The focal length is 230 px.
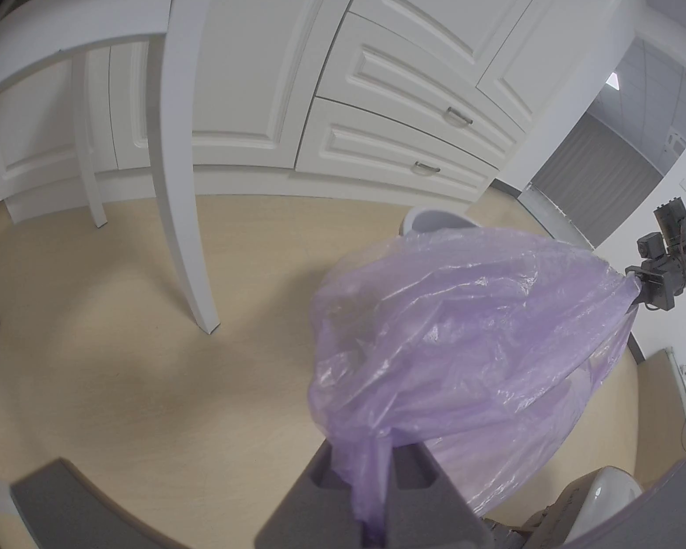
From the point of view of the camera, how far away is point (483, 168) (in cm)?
72.0

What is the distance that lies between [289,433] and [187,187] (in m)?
0.306

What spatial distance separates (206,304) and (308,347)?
16.8 cm

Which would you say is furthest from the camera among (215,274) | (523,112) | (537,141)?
(537,141)

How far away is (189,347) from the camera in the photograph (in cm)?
29.9

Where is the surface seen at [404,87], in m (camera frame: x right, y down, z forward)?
(0.128, -0.435, 0.426)

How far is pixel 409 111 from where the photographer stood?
483mm

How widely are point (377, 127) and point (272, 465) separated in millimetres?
686

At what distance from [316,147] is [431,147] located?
13.40 inches

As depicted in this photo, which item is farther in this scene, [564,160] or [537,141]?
[564,160]

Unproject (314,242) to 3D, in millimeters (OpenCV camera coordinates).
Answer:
(-65, -72, 519)

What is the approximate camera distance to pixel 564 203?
12.673ft

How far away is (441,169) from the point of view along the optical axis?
0.673m

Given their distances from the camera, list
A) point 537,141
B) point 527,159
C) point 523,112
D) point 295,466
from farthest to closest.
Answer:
point 527,159 > point 537,141 > point 523,112 > point 295,466

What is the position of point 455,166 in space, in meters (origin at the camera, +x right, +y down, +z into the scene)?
(0.372, -0.375, 0.677)

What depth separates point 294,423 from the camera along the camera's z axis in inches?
10.99

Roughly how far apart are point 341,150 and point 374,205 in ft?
0.752

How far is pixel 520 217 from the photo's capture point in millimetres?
1480

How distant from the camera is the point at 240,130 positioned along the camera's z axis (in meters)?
0.414

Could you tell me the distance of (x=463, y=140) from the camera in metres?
0.593

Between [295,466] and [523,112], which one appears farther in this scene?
[523,112]

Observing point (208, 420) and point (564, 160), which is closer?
point (208, 420)

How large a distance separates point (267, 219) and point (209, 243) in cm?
14.6
